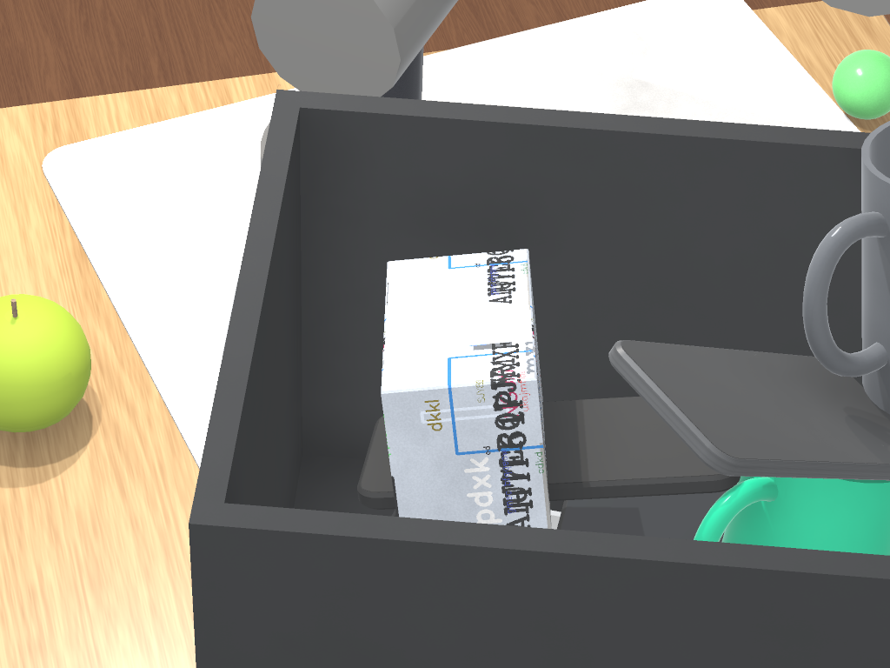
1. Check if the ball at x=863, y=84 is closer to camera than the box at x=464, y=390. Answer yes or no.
no
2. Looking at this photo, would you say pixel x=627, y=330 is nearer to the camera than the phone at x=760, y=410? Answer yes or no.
no
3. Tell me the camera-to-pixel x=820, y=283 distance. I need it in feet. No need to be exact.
3 feet
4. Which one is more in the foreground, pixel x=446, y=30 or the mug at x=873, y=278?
the mug at x=873, y=278
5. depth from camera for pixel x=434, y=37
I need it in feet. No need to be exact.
10 feet
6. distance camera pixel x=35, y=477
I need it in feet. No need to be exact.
4 feet
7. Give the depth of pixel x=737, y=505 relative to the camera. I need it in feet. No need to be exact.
3 feet
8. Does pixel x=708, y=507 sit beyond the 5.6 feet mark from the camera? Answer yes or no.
no
